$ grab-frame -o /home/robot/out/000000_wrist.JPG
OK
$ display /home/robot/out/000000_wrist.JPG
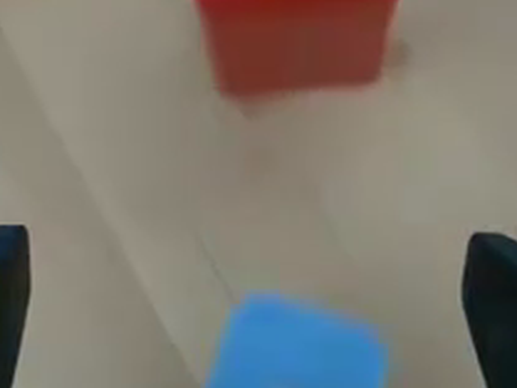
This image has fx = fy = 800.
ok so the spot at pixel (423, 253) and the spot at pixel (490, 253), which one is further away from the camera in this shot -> The spot at pixel (423, 253)
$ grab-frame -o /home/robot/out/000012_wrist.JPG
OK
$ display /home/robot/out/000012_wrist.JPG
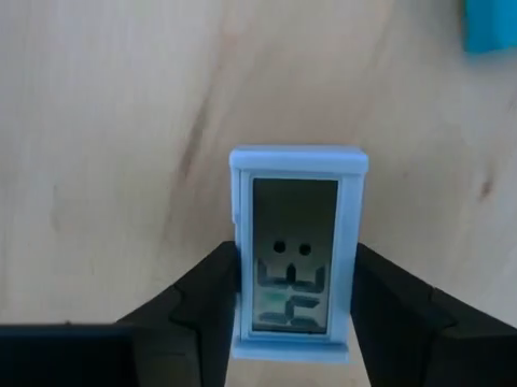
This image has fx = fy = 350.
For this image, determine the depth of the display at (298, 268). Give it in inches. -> 3.8 in
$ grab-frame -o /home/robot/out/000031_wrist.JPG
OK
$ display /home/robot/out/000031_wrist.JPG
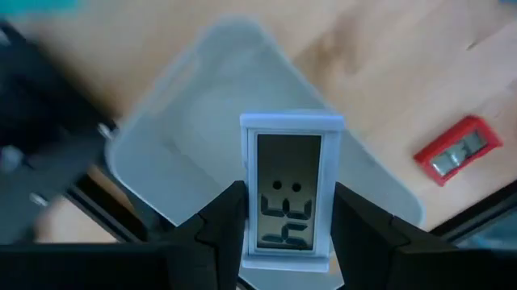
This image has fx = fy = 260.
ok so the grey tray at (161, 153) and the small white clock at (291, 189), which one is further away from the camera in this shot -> The grey tray
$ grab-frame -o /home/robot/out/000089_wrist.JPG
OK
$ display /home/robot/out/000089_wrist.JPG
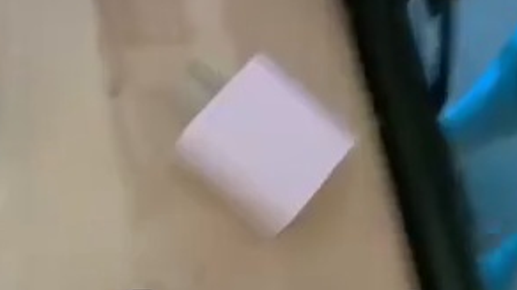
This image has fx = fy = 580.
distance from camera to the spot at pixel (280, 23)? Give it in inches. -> 9.0 in
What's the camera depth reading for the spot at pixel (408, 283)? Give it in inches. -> 8.1 in
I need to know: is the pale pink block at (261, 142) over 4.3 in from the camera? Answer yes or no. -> Yes
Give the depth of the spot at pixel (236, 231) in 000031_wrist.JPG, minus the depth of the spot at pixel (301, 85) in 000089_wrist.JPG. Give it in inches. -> -5.6 in
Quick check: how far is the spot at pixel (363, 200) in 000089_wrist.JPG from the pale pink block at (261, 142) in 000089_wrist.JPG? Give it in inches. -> 2.1 in
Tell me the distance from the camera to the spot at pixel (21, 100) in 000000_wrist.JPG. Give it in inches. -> 8.6 in
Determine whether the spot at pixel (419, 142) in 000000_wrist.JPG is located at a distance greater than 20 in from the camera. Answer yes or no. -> No
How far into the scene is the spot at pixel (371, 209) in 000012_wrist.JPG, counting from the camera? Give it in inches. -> 4.3 in
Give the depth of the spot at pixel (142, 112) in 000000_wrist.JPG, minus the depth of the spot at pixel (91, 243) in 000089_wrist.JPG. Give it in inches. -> 1.4 in
